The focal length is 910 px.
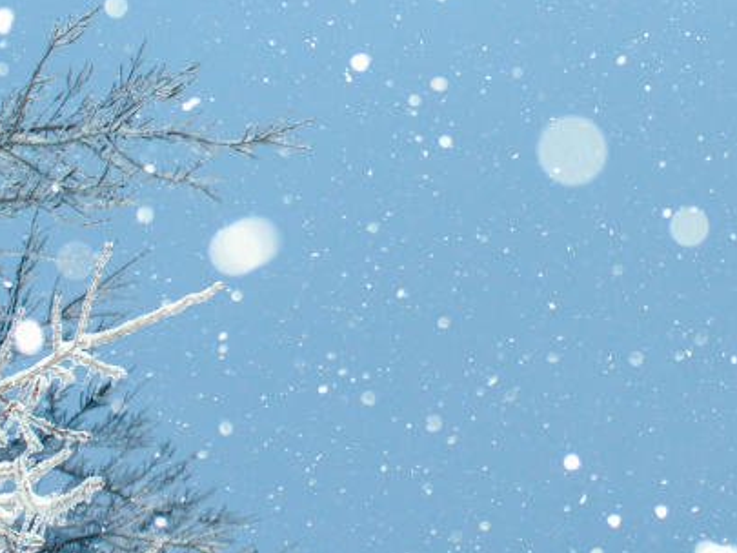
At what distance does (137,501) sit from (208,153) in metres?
2.44

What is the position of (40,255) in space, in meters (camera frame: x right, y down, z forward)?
(-1.89, -0.17, 5.76)

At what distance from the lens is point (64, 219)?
5698 mm

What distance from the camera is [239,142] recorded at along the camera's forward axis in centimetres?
578

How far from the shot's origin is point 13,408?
7.41 ft

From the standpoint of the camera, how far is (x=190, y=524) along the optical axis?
22.3 feet

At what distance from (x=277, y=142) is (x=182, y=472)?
2.87m

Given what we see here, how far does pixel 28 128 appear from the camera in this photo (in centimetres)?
559

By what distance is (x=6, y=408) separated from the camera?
2.33 metres

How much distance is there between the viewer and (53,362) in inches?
87.6

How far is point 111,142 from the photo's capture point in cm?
566

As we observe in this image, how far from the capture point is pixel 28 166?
5.61 m

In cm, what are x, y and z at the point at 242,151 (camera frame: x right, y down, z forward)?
(-76, -82, 591)

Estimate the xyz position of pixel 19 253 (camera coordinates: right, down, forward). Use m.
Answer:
(-1.97, -0.18, 5.65)
